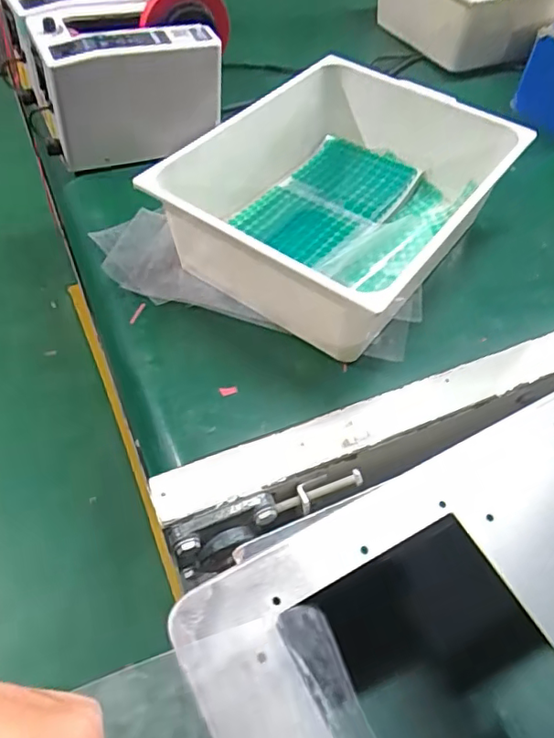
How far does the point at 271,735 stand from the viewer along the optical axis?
0.269 m

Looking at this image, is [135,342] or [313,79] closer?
[135,342]

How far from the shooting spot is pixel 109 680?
10.05 inches

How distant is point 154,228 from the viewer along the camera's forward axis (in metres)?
0.671

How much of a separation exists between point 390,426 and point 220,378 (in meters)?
0.170

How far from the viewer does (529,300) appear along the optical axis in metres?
0.649

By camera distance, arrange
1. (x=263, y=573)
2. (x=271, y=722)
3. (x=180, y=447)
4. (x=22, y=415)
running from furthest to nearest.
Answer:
(x=22, y=415), (x=180, y=447), (x=263, y=573), (x=271, y=722)

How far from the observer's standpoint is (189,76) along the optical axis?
78.2 centimetres

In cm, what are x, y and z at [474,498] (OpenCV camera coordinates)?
(12.6, 8.2, 35.8)

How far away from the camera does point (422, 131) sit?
0.725 meters

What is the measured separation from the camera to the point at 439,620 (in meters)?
0.419

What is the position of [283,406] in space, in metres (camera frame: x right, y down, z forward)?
(0.007, 0.036, 0.540)

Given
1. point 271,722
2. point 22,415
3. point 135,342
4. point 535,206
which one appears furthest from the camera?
point 22,415

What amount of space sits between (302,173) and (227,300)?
0.245 metres

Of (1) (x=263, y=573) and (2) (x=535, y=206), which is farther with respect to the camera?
(2) (x=535, y=206)

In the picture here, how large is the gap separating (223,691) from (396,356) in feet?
1.263

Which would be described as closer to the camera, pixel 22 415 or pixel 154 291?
pixel 154 291

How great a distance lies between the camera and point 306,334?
1.837 feet

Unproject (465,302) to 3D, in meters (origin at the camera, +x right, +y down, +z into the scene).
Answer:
(0.213, -0.075, 0.637)

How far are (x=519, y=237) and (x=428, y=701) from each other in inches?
21.92

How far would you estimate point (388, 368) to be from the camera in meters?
0.578

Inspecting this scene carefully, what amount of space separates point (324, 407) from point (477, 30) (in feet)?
2.464

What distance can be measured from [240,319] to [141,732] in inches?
16.30
